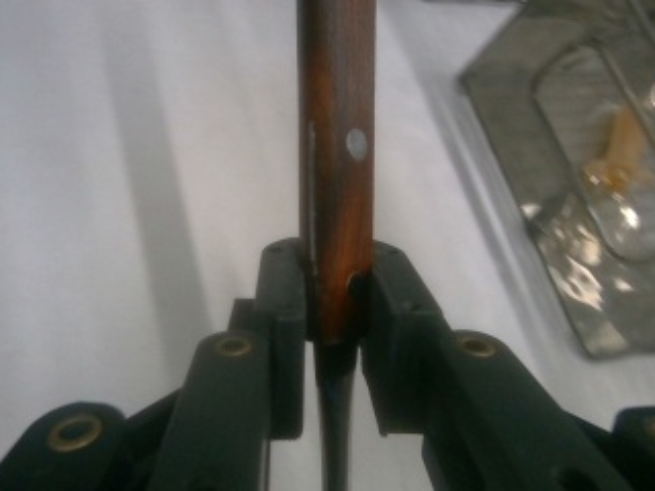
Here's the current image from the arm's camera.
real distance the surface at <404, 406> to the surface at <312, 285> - 0.03 metres
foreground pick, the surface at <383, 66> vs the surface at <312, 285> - The surface at <312, 285>
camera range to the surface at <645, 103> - 0.16 metres
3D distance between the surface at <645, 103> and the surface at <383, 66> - 0.10 metres
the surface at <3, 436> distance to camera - 0.11 metres
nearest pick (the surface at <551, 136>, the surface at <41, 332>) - The surface at <41, 332>
